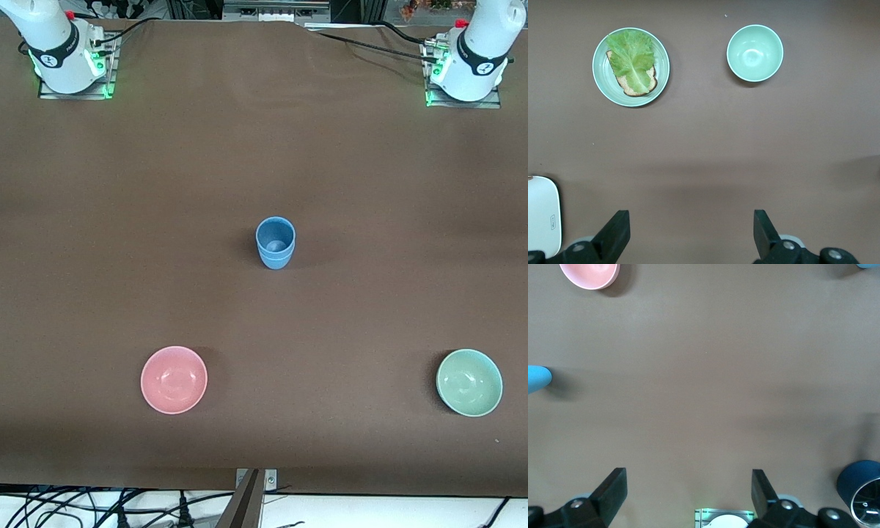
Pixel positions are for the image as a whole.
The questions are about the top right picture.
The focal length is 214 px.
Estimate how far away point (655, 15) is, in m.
0.555
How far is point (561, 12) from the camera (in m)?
0.558
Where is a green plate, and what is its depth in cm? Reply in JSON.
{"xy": [605, 82], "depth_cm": 55.4}
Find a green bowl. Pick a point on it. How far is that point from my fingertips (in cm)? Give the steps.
Where the fingertips would meet: at (692, 215), depth ≈ 16.4 cm
Green bowl: at (754, 53), depth ≈ 54.6 cm
Ahead = object depth − fingertip depth = 54.6 − 16.4 = 38.2 cm
Right of the fingertips ≈ 13.7 cm
Down from the fingertips ≈ -27.1 cm
Distance = √(ahead² + right² + down²) = √(38.2² + 13.7² + (-27.1)²) = 48.8 cm
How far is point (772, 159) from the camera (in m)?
0.579
